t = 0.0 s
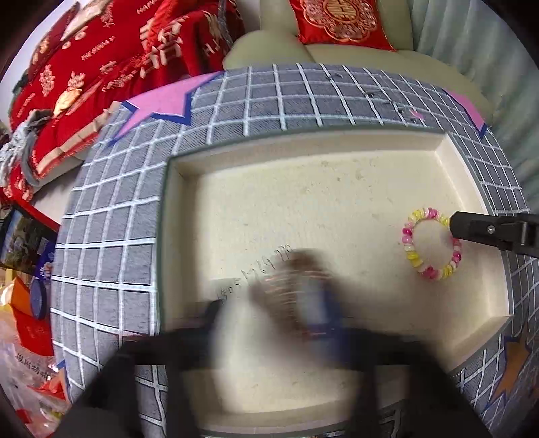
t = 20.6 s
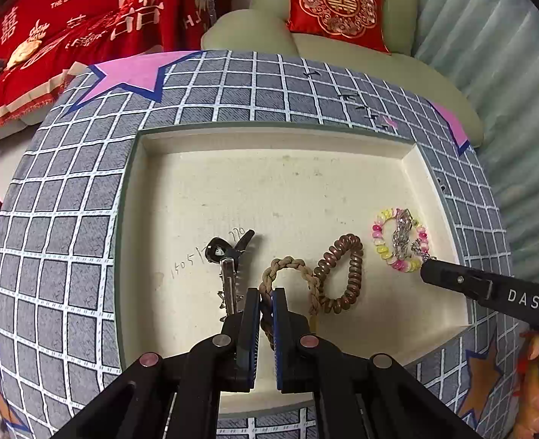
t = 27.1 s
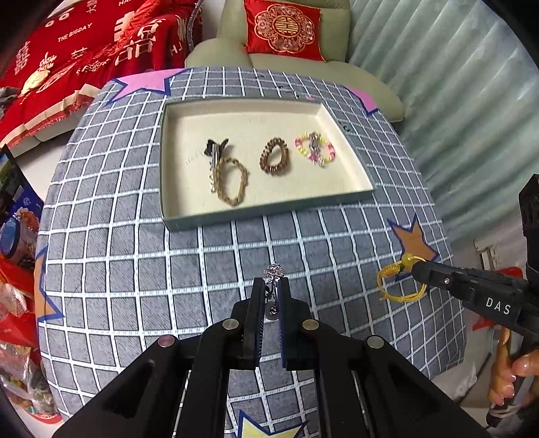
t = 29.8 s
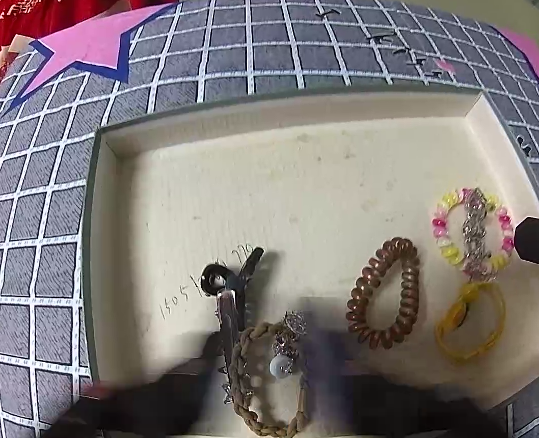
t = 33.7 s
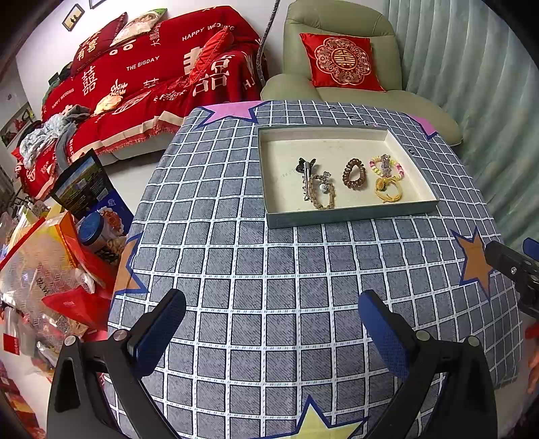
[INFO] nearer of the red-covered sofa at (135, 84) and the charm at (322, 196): The charm
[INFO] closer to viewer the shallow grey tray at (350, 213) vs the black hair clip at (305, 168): The shallow grey tray
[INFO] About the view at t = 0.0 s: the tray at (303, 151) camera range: 17.3 centimetres
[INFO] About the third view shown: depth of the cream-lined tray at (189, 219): 20.4 centimetres
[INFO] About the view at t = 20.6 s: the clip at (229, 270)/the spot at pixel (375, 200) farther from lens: The spot at pixel (375, 200)
